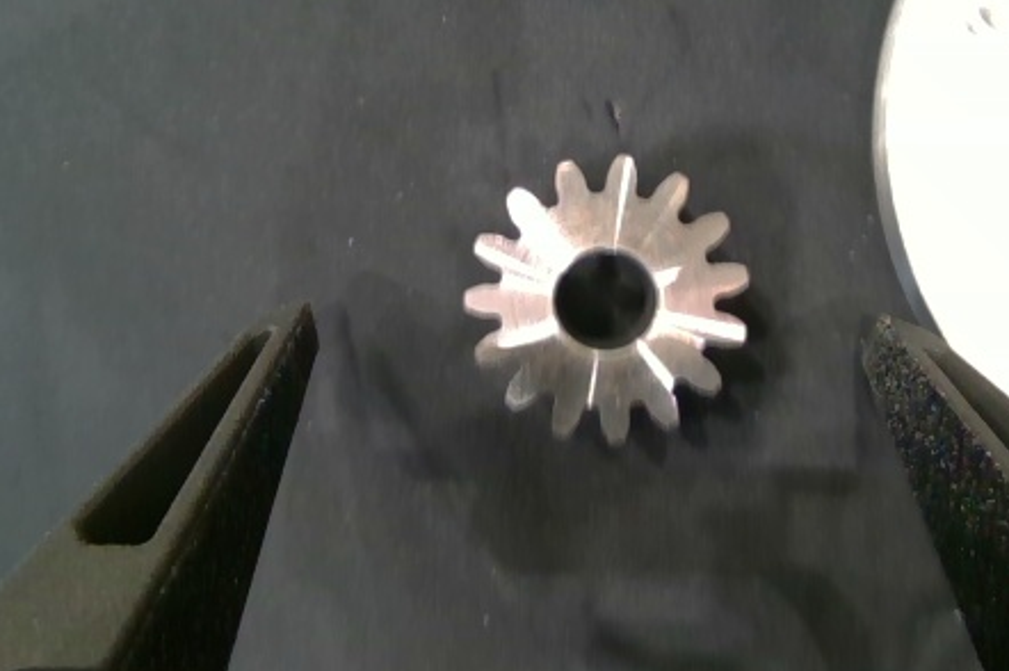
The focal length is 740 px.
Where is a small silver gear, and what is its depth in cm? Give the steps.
Location: (612, 233)
Edges: (565, 162), (638, 402)
Size in pixels = sqrt((638 - 565)^2 + (402 - 162)^2) = 251 px
Real size: about 4.1 cm
Depth = focal length * real size / size in pixels = 740 * 4.1 / 251 = 12.1 cm
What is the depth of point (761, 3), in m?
0.124
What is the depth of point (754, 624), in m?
0.141
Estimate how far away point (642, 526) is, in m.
0.139
